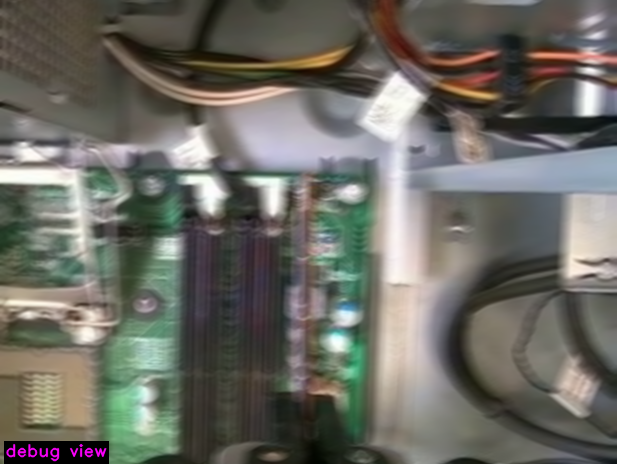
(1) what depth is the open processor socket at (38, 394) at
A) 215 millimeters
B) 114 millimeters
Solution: A
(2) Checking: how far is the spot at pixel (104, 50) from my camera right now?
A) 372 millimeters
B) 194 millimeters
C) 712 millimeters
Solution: B
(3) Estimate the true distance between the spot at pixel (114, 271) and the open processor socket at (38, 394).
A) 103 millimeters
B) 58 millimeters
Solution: B
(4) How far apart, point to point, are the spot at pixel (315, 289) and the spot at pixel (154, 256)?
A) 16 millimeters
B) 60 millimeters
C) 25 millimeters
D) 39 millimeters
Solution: B
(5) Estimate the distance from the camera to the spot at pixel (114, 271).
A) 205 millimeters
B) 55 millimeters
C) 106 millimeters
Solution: A
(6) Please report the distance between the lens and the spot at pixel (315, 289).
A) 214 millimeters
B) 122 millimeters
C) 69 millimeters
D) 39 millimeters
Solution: A
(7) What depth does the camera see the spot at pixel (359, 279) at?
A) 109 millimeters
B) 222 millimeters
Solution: B
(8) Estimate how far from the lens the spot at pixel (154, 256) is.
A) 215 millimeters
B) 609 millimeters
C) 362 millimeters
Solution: A
